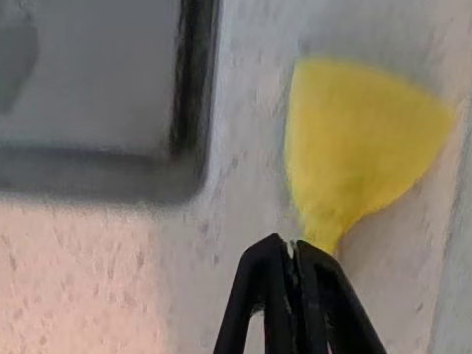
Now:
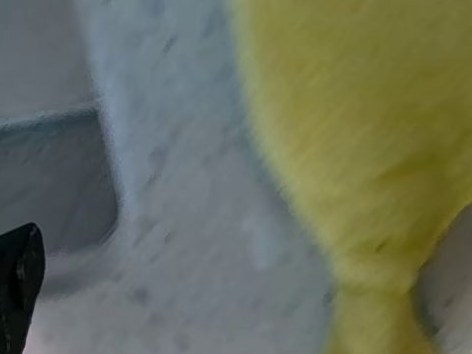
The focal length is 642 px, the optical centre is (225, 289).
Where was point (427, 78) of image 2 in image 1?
[360, 167]
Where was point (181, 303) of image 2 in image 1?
[224, 250]
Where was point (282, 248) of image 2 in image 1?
[279, 234]
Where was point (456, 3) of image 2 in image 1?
[377, 141]
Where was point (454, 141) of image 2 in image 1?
[366, 195]
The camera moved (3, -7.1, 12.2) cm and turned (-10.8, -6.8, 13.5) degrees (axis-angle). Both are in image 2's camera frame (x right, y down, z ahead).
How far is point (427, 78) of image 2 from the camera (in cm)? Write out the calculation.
In image 1: (360, 167)
Lens distortion: small
With the camera's turn undone = (360, 167) rotated by (10.8, 6.8, -13.5) degrees = (402, -11)
Disparity in y = -11 - 78 = -89 px
Pixels from centre = -11 - 289 = -300 px
Depth = (focal length * move down - pixels from centre * move ahead) / disparity = (642 * (-7.1) - (-300) * 12.2) / (-89) = (-4558.2 - (-3660)) / (-89) = -898.2 / (-89) = 10.1 cm
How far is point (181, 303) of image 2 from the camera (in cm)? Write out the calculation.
In image 1: (224, 250)
Lens distortion: small
With the camera's turn undone = (224, 250) rotated by (10.8, 6.8, -13.5) degrees = (277, 118)
Disparity in y = 118 - 303 = -185 px
Pixels from centre = 118 - 289 = -171 px
Depth = (focal length * move down - pixels from centre * move ahead) / disparity = (642 * (-7.1) - (-171) * 12.2) / (-185) = (-4558.2 - (-2086.2)) / (-185) = -2472 / (-185) = 13.4 cm
